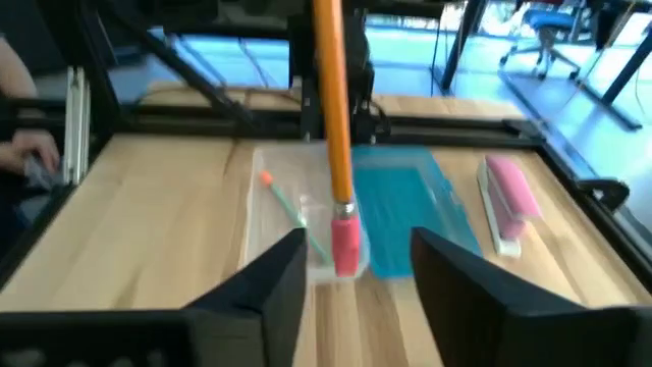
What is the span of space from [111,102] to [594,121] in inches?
121.67

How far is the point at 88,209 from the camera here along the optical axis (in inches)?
16.40

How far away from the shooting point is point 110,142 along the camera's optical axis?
0.51 metres

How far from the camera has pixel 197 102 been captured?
0.59 m

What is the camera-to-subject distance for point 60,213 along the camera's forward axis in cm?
40.8

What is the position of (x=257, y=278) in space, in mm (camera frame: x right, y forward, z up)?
(-15, 70, -20)

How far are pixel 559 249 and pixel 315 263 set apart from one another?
328 mm

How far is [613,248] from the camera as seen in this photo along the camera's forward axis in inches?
17.64

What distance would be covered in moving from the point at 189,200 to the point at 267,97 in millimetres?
279

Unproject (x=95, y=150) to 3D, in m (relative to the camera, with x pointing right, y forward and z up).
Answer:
(-0.348, 0.489, 0.051)

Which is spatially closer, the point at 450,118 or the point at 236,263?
the point at 236,263

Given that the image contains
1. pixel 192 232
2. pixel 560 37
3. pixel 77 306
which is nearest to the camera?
pixel 77 306

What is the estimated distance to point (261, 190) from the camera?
0.47 metres

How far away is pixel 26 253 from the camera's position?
365 millimetres

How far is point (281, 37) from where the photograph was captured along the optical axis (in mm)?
823

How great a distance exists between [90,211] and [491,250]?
20.18 inches

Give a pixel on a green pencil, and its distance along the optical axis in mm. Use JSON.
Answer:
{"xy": [288, 207], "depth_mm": 449}

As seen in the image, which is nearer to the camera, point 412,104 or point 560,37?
point 412,104
